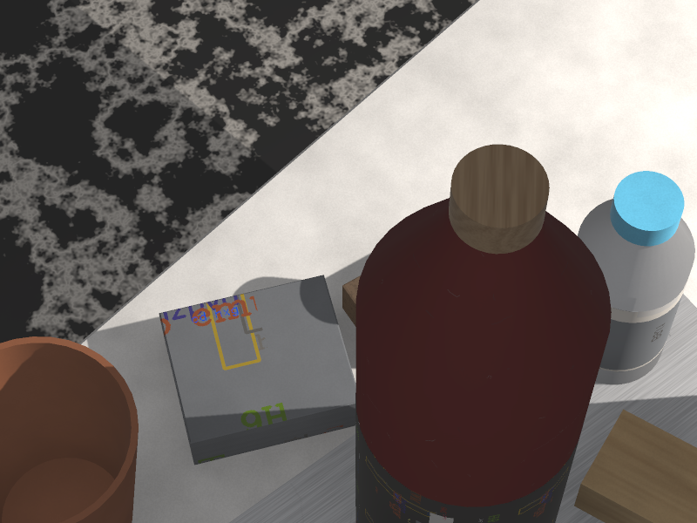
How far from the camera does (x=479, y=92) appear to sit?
91.7cm

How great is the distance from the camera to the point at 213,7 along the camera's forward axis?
72.28 inches

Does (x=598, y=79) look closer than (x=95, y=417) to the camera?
No

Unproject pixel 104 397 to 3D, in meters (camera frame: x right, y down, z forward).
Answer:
(-0.107, 0.059, 0.751)

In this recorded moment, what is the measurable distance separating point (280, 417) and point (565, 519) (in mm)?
141

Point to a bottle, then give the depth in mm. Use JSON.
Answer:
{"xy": [639, 269], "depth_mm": 746}

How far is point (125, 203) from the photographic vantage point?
5.633 ft

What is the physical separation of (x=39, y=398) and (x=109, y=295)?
902 millimetres

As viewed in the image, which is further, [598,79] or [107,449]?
[598,79]

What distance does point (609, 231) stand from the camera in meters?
0.75

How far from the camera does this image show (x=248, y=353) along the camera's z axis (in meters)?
0.81

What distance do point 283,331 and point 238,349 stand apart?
0.02 meters

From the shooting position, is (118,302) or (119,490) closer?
(119,490)

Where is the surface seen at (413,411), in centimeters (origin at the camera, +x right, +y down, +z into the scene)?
(2.2, 5.1, 58.1)

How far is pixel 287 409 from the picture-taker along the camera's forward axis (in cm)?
79.7

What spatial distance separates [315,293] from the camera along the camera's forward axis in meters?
0.83

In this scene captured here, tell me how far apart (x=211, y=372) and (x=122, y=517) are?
3.52 inches

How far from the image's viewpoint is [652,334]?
0.79 metres
